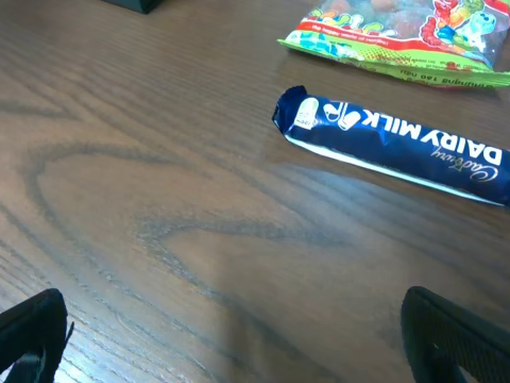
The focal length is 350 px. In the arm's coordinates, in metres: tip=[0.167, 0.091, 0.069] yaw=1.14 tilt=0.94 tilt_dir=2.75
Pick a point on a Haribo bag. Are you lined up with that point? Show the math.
Haribo bag: pixel (428, 42)
Going straight down, the gripper lands at: (238, 345)
Error right in the picture: about 0.127 m
Error up in the picture: about 0.177 m
Picture right, in the arm's axes = (cos(yaw), sin(yaw)) = (cos(1.14), sin(1.14)) = (0.418, 0.909)
Picture up, in the arm's axes = (-sin(yaw), cos(yaw)) = (-0.909, 0.418)
Move = error right * picture right + error up * picture up = 0.127 * (0.418, 0.909) + 0.177 * (-0.909, 0.418) = (-0.108, 0.189) m
New position = tip + move = (0.167, 0.091) + (-0.108, 0.189) = (0.059, 0.280) m
Distance to move = sqrt((-0.108)^2 + 0.189^2) = 0.218 m
Lined up (within 0.02 m)? 0.218 >= 0.02, so no
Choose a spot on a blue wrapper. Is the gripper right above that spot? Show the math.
Blue wrapper: pixel (372, 139)
Going straight down, the gripper lands at: (238, 345)
Error right in the picture: about 0.077 m
Error up in the picture: about 0.101 m
Picture right, in the arm's axes = (cos(yaw), sin(yaw)) = (cos(1.14), sin(1.14)) = (0.418, 0.909)
Picture up, in the arm's axes = (-sin(yaw), cos(yaw)) = (-0.909, 0.418)
Move = error right * picture right + error up * picture up = 0.077 * (0.418, 0.909) + 0.101 * (-0.909, 0.418) = (-0.060, 0.112) m
New position = tip + move = (0.167, 0.091) + (-0.060, 0.112) = (0.107, 0.203) m
Distance to move = sqrt((-0.060)^2 + 0.112^2) = 0.127 m
Lined up (within 0.02 m)? 0.127 >= 0.02, so no
